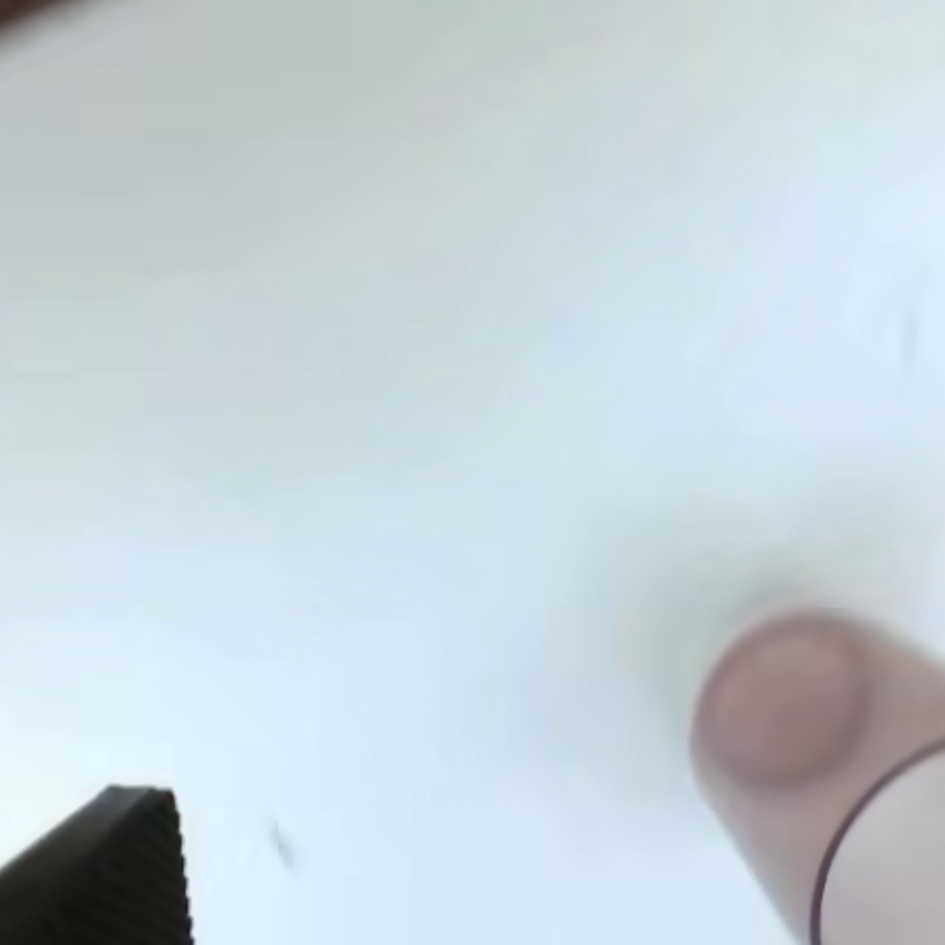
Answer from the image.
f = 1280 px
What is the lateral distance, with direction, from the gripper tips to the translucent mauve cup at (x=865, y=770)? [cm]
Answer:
Right by 5.5 centimeters
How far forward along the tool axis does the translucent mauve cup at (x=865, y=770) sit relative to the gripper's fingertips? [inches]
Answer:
About 4.0 inches
